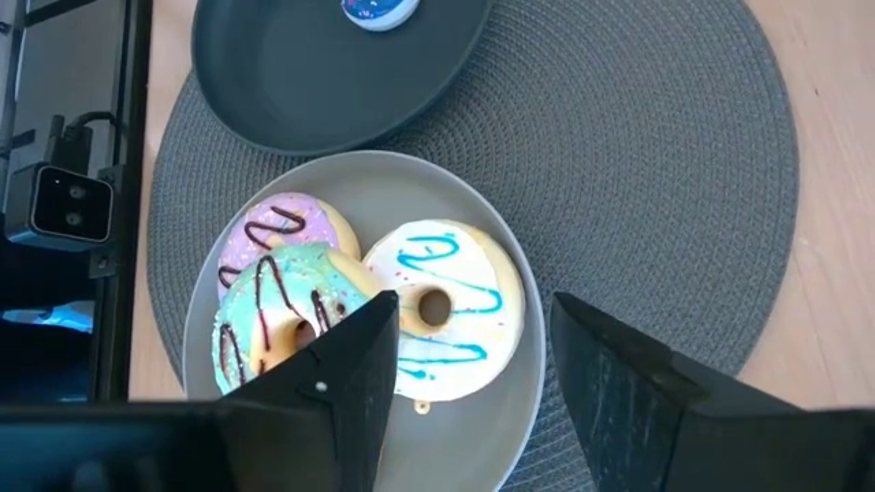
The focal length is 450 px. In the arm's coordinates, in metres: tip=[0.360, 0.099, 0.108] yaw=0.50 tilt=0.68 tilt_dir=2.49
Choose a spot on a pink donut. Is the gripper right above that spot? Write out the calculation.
Pink donut: at (293, 219)
Spot straight below the gripper: (524, 338)
Gap right in the picture: about -0.111 m
Gap up in the picture: about 0.061 m
Picture right, in the arm's axes = (cos(yaw), sin(yaw)) = (cos(0.50), sin(0.50)) = (0.878, 0.479)
Picture up, in the arm's axes = (-sin(yaw), cos(yaw)) = (-0.479, 0.878)
Move = gap right * picture right + gap up * picture up = -0.111 * (0.878, 0.479) + 0.061 * (-0.479, 0.878) = (-0.127, 0.000) m
Target = tip + move = (0.360, 0.099) + (-0.127, 0.000) = (0.233, 0.099) m
Length of the move = sqrt((-0.127)^2 + 0.000^2) = 0.127 m
Lined up (within 0.02 m)? 0.127 >= 0.02, so no
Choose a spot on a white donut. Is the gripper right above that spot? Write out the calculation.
White donut: at (435, 254)
Spot straight below the gripper: (524, 338)
Gap right in the picture: about -0.038 m
Gap up in the picture: about 0.038 m
Picture right, in the arm's axes = (cos(yaw), sin(yaw)) = (cos(0.50), sin(0.50)) = (0.878, 0.479)
Picture up, in the arm's axes = (-sin(yaw), cos(yaw)) = (-0.479, 0.878)
Move = gap right * picture right + gap up * picture up = -0.038 * (0.878, 0.479) + 0.038 * (-0.479, 0.878) = (-0.052, 0.015) m
Target = tip + move = (0.360, 0.099) + (-0.052, 0.015) = (0.308, 0.114) m
Length of the move = sqrt((-0.052)^2 + 0.015^2) = 0.054 m
Lined up (within 0.02 m)? 0.054 >= 0.02, so no
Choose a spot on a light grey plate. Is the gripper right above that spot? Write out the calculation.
Light grey plate: at (454, 448)
Spot straight below the gripper: (524, 338)
Gap right in the picture: about -0.039 m
Gap up in the picture: about -0.049 m
Picture right, in the arm's axes = (cos(yaw), sin(yaw)) = (cos(0.50), sin(0.50)) = (0.878, 0.479)
Picture up, in the arm's axes = (-sin(yaw), cos(yaw)) = (-0.479, 0.878)
Move = gap right * picture right + gap up * picture up = -0.039 * (0.878, 0.479) + (-0.049) * (-0.479, 0.878) = (-0.011, -0.062) m
Target = tip + move = (0.360, 0.099) + (-0.011, -0.062) = (0.349, 0.037) m
Length of the move = sqrt((-0.011)^2 + (-0.062)^2) = 0.063 m
Lined up (within 0.02 m)? 0.063 >= 0.02, so no
